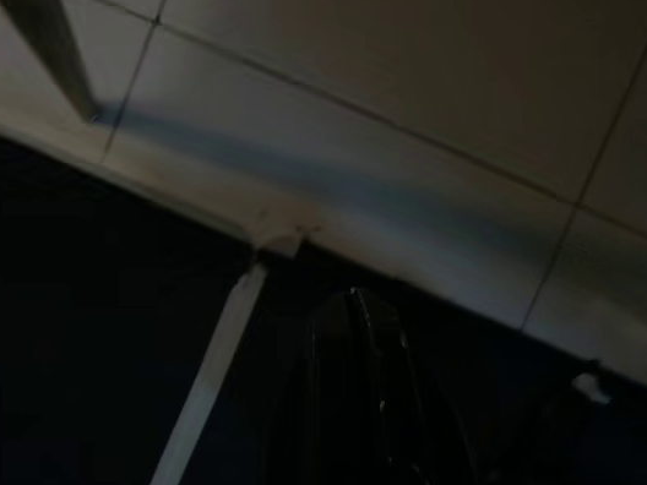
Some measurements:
the surface at x=281, y=239 camera distance:
62.6 centimeters
Euclidean the surface at x=145, y=159–the surface at x=245, y=316:
23.2 centimeters
closer one (the surface at x=322, y=332, the surface at x=145, y=159):
the surface at x=322, y=332
real distance the surface at x=238, y=239 to the surface at x=294, y=67:
23.0 centimeters
